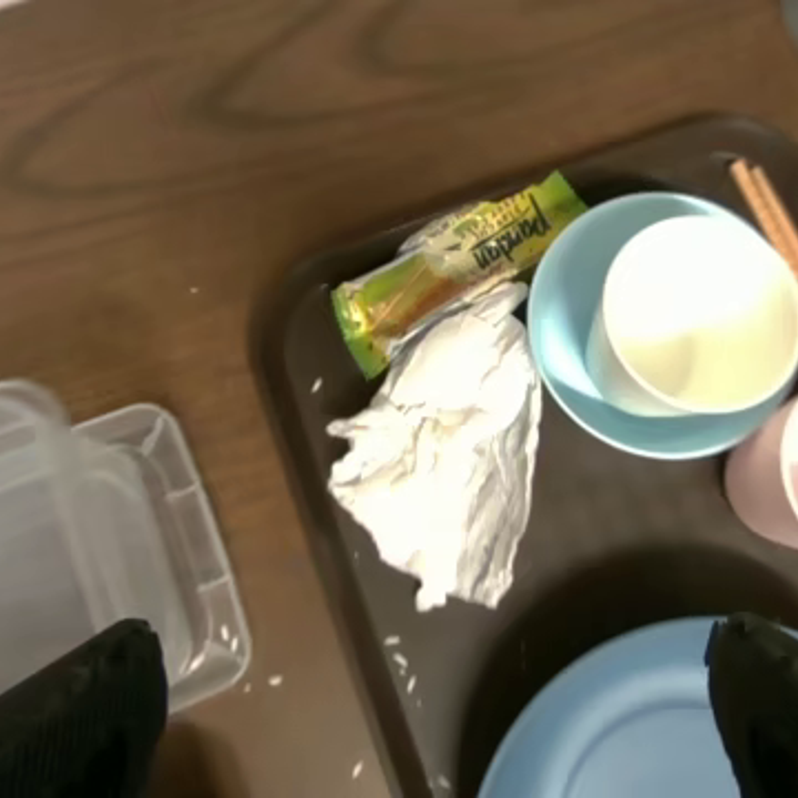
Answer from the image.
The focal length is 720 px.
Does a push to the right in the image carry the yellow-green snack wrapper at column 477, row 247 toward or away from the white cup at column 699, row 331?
toward
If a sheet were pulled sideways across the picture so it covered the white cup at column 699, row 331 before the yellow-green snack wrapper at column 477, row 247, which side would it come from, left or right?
right
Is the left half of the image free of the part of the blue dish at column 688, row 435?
yes
